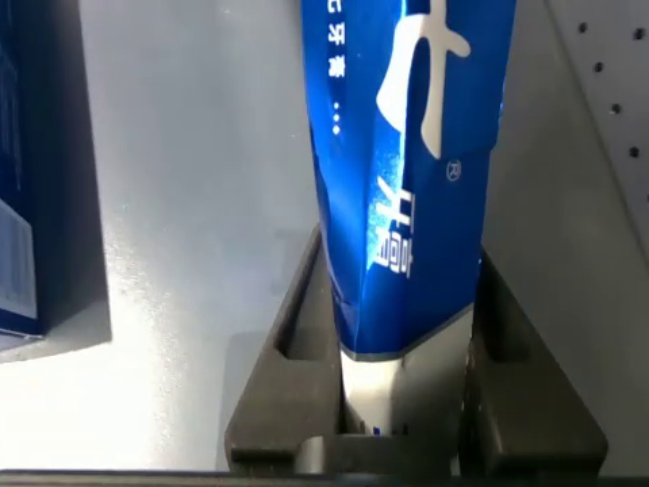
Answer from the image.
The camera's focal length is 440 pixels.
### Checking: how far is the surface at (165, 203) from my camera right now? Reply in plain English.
7 inches or so.

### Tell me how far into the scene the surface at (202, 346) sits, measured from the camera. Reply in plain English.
The camera is 6 inches from the surface at (202, 346).

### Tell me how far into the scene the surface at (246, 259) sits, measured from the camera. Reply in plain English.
7 inches or so.

